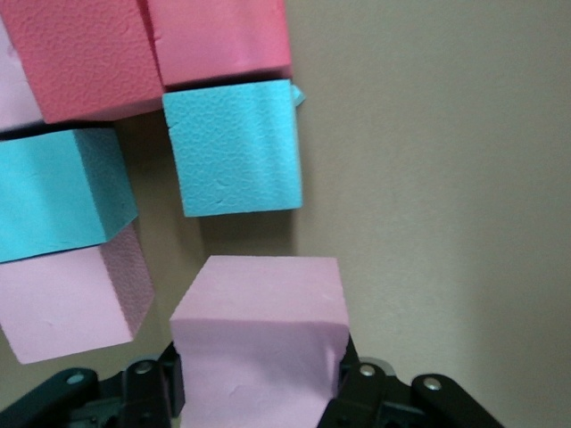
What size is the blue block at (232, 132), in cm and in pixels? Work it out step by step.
Real size ~ 5.8 cm
Endpoints: (227, 85), (241, 211)
Apparent size = sqrt((241 - 227)**2 + (211 - 85)**2) = 127 px
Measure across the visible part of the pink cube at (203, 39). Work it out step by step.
Real size ~ 5.8 cm
Endpoints: (155, 43), (287, 34)
Apparent size = sqrt((287 - 155)**2 + (43 - 34)**2) = 132 px
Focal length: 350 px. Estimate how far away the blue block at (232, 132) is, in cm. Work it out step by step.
Distance = focal length * real size / apparent size = 350 * 5.8 / 127 = 16.0 cm
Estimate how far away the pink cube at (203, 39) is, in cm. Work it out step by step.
Distance = focal length * real size / apparent size = 350 * 5.8 / 132 = 15.4 cm
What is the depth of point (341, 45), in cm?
20.0
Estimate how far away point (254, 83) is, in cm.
15.2
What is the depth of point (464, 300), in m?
0.24
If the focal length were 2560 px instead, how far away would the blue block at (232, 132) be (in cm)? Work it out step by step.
Distance = focal length * real size / apparent size = 2560 * 5.8 / 127 = 116.9 cm
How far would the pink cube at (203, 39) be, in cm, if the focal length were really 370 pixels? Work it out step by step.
Distance = focal length * real size / apparent size = 370 * 5.8 / 132 = 16.3 cm
